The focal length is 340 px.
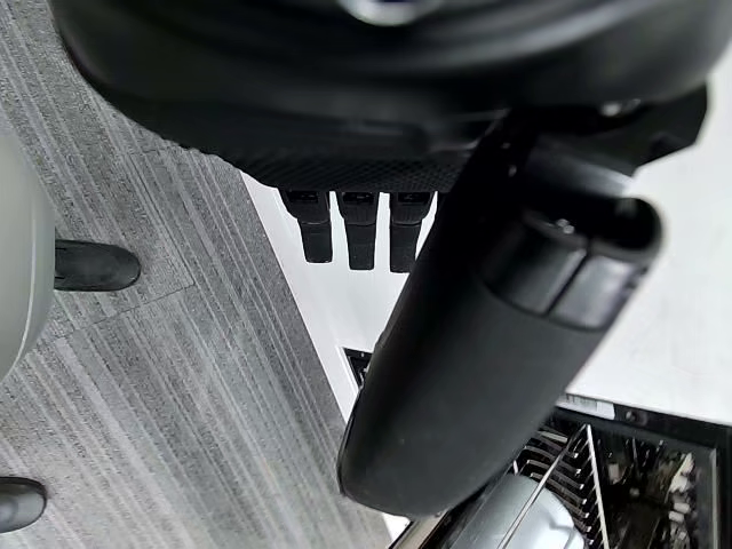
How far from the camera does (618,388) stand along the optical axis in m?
0.281

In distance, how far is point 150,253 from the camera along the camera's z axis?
21.28 inches

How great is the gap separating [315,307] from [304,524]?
465mm

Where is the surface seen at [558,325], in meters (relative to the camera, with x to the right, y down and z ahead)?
(0.022, 0.004, 0.043)

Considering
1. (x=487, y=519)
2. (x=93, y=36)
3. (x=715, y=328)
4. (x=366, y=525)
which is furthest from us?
(x=366, y=525)

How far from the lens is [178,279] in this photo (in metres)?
0.566

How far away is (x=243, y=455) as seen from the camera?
63.1cm

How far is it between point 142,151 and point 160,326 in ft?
0.900

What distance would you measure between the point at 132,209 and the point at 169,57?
611 millimetres

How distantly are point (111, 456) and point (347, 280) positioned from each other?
0.442 m

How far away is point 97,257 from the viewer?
47.9cm

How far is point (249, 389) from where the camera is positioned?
0.636 meters

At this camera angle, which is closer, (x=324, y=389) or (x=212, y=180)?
(x=212, y=180)

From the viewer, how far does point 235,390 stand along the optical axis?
621mm

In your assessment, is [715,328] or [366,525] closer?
[715,328]

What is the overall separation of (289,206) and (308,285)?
19.90 inches

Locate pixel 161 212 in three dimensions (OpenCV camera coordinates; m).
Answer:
(-0.354, -0.129, 0.549)

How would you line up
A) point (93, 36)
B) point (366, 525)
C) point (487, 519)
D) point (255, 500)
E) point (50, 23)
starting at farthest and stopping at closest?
point (366, 525) → point (255, 500) → point (50, 23) → point (487, 519) → point (93, 36)

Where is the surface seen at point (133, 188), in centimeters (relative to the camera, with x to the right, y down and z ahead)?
(-38.4, -16.0, 52.6)

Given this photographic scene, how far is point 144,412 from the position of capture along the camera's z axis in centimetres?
53.8

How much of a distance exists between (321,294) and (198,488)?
393 mm

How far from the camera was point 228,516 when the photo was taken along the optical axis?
62.0 centimetres
